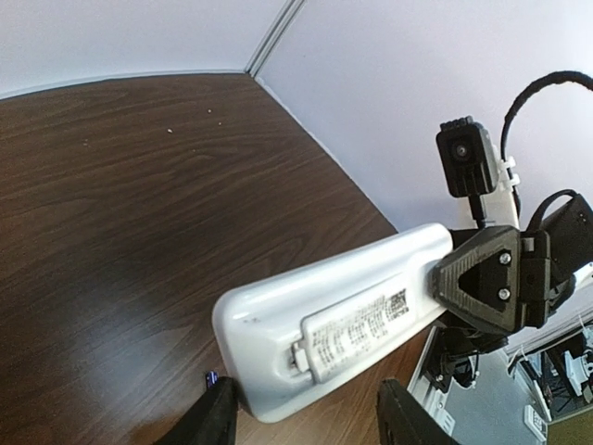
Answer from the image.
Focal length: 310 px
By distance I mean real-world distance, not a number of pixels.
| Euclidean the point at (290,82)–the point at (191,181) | 17.8 inches |
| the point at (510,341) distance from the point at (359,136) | 24.9 inches |
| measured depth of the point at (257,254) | 16.0 inches |
